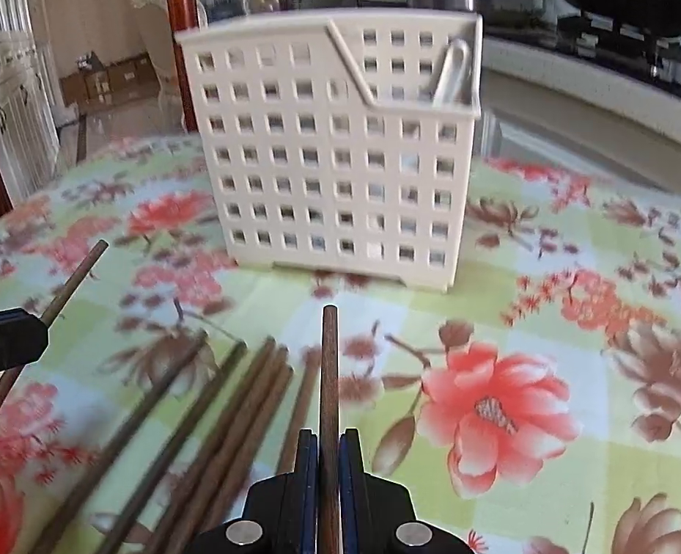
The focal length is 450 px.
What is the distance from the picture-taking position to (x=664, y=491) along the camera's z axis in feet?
0.472

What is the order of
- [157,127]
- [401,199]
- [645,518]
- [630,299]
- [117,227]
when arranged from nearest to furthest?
[645,518] < [401,199] < [630,299] < [117,227] < [157,127]

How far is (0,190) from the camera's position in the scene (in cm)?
112.9

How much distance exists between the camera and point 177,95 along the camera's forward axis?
7.467 feet

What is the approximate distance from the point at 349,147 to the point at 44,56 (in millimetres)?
5157

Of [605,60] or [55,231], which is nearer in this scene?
[55,231]

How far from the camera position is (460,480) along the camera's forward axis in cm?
16.1

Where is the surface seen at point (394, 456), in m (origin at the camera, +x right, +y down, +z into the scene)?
(0.022, 0.072, 0.172)

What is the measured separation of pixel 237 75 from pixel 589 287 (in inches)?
9.33

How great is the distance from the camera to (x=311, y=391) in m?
0.201

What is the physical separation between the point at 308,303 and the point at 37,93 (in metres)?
3.263

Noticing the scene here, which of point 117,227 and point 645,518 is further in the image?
point 117,227

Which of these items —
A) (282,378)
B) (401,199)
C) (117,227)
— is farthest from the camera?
(117,227)

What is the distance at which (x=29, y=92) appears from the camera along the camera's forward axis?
2.122 m

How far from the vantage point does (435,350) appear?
0.720ft

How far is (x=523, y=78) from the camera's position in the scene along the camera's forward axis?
553 mm

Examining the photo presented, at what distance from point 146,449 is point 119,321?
0.326ft

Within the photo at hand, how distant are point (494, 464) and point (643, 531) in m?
0.074

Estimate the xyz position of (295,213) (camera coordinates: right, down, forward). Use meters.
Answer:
(-0.024, -0.035, 0.249)

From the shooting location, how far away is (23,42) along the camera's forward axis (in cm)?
212.0

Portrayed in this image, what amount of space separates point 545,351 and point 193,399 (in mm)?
177

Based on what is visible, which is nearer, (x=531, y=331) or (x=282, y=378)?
(x=282, y=378)

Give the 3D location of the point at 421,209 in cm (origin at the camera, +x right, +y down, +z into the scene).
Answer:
(4.1, -3.5, 22.6)
